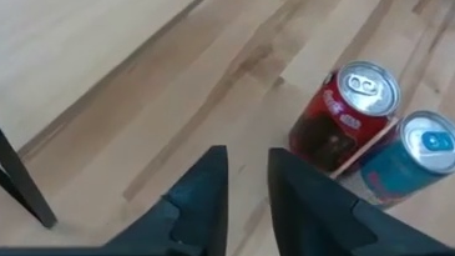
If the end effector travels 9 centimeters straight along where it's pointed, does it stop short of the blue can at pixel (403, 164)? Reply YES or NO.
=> YES
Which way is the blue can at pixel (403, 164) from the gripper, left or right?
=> right
